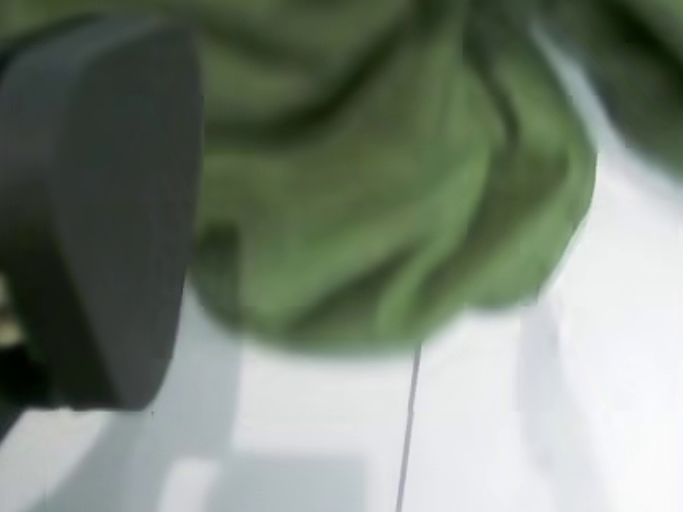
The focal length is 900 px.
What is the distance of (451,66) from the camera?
0.193 m

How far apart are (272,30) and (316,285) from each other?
0.184 feet

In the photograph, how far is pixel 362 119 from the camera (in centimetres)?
19.0

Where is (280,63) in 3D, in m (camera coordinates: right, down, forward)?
(-0.012, -0.039, 0.182)

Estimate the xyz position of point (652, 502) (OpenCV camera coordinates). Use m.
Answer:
(0.083, 0.065, 0.238)

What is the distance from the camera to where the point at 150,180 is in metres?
0.092

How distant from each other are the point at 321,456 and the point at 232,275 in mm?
63

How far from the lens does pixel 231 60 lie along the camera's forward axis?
0.597ft

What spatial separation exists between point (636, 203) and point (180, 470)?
13.5cm

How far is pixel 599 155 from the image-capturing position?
0.233 meters

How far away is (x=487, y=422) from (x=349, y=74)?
10.2 cm

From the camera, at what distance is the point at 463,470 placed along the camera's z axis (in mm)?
238

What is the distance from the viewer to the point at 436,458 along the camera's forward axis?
23.8 cm

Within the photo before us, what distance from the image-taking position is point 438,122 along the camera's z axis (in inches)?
7.58

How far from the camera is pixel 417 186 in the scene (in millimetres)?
195

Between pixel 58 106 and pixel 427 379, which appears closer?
pixel 58 106

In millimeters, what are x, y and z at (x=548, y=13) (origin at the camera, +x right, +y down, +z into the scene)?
(50, -58, 208)

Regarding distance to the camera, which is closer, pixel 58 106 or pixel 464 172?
pixel 58 106

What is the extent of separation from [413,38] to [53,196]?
12.3cm

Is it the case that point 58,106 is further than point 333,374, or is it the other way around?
point 333,374
